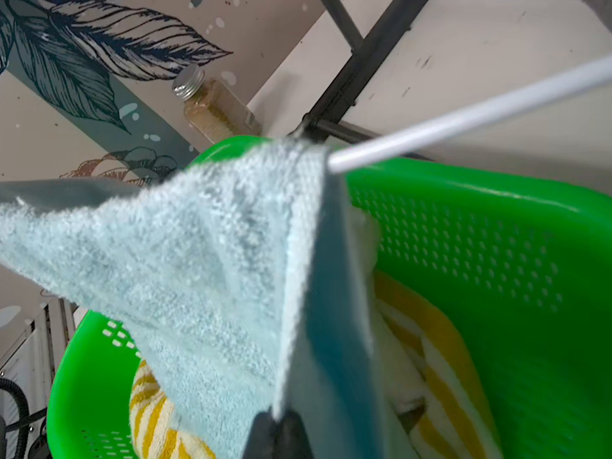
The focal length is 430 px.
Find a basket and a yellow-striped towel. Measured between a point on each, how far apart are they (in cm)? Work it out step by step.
Basket: pixel (582, 305), depth ≈ 21.4 cm
Yellow-striped towel: pixel (454, 436), depth ≈ 21.8 cm
Difference in the image plane ≈ 8.8 cm
Depth difference = 21.8 - 21.4 = 0.4 cm
Total distance = √(difference in the image plane² + depth difference²) = √(8.8² + 0.4²) = 8.8 cm
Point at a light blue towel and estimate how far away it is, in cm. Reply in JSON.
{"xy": [213, 259], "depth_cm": 10.1}
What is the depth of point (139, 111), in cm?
62.9
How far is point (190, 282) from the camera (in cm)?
11.1
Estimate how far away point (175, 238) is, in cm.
10.3
